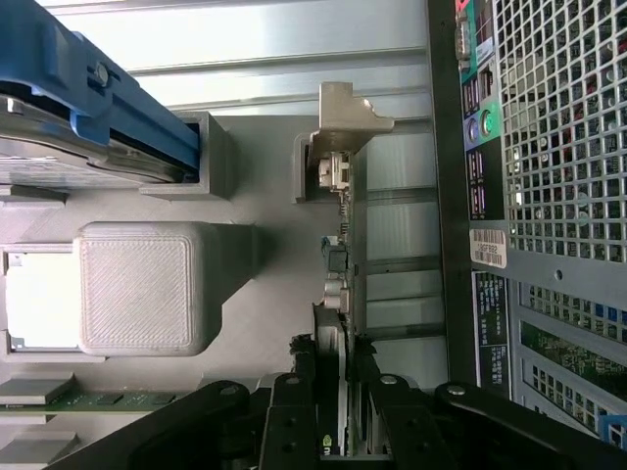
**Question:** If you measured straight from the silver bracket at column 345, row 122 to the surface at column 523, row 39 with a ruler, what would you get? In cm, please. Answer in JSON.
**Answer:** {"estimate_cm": 8.6}

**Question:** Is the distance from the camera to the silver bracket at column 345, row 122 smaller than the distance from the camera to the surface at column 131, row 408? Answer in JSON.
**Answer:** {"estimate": true}

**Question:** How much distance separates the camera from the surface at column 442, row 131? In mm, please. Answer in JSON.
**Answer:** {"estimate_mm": 204}

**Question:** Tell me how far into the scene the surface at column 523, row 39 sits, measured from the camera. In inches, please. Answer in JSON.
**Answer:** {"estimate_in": 5.7}

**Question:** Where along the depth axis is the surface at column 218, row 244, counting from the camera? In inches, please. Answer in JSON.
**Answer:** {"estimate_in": 3.6}

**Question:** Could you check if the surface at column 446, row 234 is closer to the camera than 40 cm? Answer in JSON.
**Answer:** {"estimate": true}

